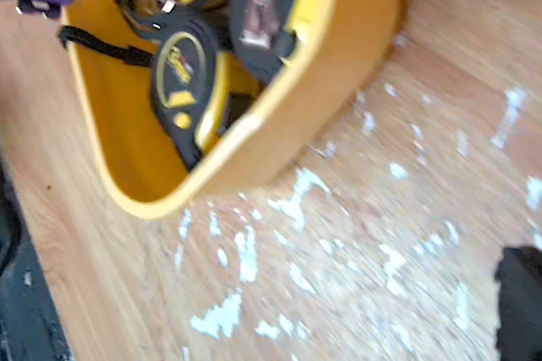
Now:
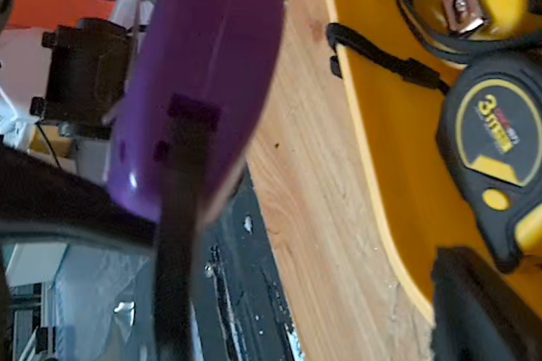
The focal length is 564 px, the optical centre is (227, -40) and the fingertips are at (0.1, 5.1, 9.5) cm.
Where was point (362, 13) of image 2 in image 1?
[93, 20]
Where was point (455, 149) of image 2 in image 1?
[159, 98]
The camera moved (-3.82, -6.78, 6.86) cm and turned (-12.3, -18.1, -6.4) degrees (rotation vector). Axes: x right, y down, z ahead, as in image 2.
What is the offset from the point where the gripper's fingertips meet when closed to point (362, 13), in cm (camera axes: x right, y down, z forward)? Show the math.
Match in image 1: (93, 20)
Lens distortion: small
Corrected for the turn = (93, 20) rotated by (12.3, 18.1, 6.4) degrees = (275, -107)
Parallax in y = -107 - 13 = -120 px
Pixels from centre = -107 - (-40) = -67 px
Depth = (focal length * move down - pixels from centre * move ahead) / parallax = (564 * (-6.78) - (-67) * 6.86) / (-120) = (-3823.92 - (-459.62)) / (-120) = -3364.3 / (-120) = 28.0 cm
Right of the camera = (x - centre x) * depth / focal length = (362 - 227) * 28.0 / 564 = 6.7 cm
Down from the camera = (y - centre y) * depth / focal length = (13 - (-40)) * 28.0 / 564 = 2.6 cm
Offset = (right, down, depth) - fingertips = (6.7, 2.6, 28.0) - (0.1, 5.1, 9.5) = (6.6, -2.5, 18.5) cm
If I closed now, would that point be between the fingertips? no
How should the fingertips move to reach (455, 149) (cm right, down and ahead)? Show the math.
Match in image 1: (159, 98)
Lens distortion: small
Corrected for the turn = (159, 98) rotated by (12.3, 18.1, 6.4) degrees = (331, -24)
Parallax in y = -24 - 149 = -173 px
Pixels from centre = -24 - (-40) = 16 px
Depth = (focal length * move down - pixels from centre * move ahead) / parallax = (564 * (-6.78) - 16 * 6.86) / (-173) = (-3823.92 - 109.76) / (-173) = -3933.68 / (-173) = 22.7 cm
Right of the camera: about 9.2 cm
Down from the camera: about 7.1 cm
Offset = (right, down, depth) - fingertips = (9.2, 7.1, 22.7) - (0.1, 5.1, 9.5) = (9.1, 2.0, 13.2) cm
If I closed now, would that point be between the fingertips? no
